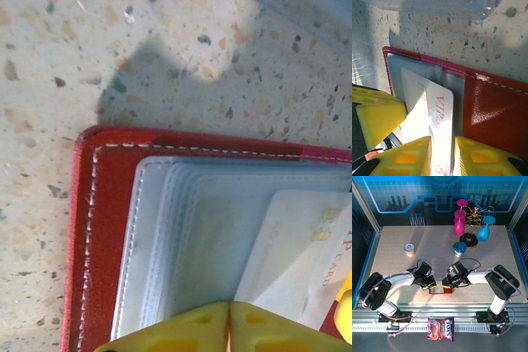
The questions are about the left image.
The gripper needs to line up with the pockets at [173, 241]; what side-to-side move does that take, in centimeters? 1.2 cm left
